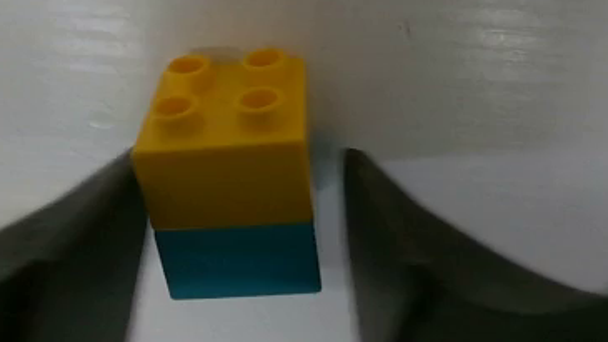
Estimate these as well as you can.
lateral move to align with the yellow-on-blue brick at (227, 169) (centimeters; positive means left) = +0.2
